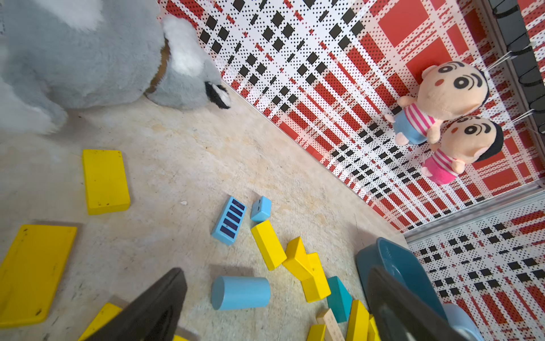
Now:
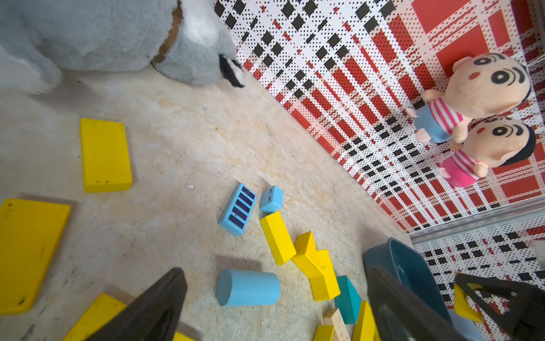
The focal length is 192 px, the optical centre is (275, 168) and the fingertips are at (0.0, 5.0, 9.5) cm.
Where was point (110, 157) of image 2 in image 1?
[110, 182]
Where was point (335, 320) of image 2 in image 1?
[327, 319]
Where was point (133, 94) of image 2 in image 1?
[128, 123]
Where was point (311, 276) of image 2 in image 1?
[302, 278]
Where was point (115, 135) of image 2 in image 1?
[114, 162]
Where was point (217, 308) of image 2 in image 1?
[212, 313]
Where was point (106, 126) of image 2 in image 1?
[105, 154]
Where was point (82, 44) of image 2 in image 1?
[83, 87]
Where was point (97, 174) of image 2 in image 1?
[99, 198]
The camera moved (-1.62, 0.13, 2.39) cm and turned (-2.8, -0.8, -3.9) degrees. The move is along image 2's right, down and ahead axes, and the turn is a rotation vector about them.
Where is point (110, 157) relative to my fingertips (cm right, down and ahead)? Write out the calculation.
In image 1: (110, 182)
Lens distortion: small
Corrected for the turn = (110, 182) rotated by (2.8, 0.8, 3.9) degrees = (115, 161)
Shift in x = 115 - 110 = 5 px, too small to triangulate
Depth ≈ 16.6 cm
Right of the camera = (x - centre x) · depth / focal length = (110 - 275) · 16.6 / 192 = -14.3 cm
Down from the camera = (y - centre y) · depth / focal length = (157 - 168) · 16.6 / 192 = -1.0 cm
Offset = (right, down, depth) - fingertips = (-14.3, -1.0, 16.6) - (0.0, 5.0, 9.5) = (-14.3, -6.0, 7.1) cm
Between the fingers? no
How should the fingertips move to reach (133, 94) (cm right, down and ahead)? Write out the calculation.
In image 1: (128, 123)
Lens distortion: small, but non-square pixels can throw off triangulation
Depth ≈ 22.3 cm
Right of the camera ≈ -16.6 cm
Down from the camera ≈ -8.1 cm
Offset = (right, down, depth) - fingertips = (-16.6, -8.1, 22.3) - (0.0, 5.0, 9.5) = (-16.6, -13.1, 12.8) cm
Between the fingers? no
